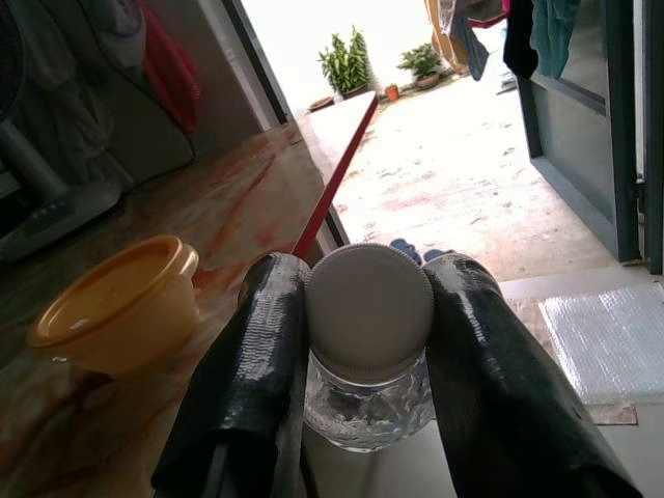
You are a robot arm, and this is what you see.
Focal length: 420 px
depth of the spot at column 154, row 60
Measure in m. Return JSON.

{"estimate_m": 0.91}

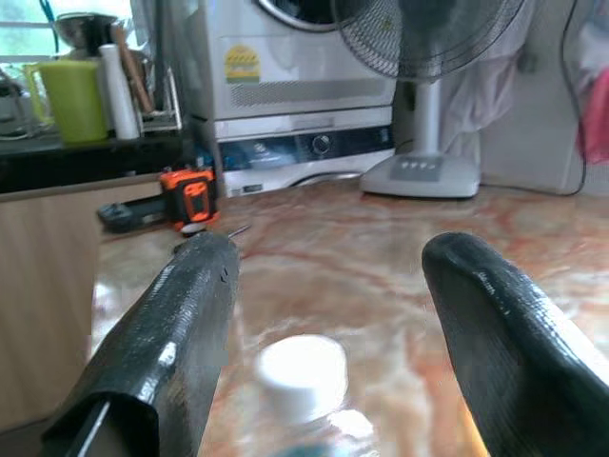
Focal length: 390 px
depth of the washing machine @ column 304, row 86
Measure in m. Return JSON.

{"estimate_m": 1.01}

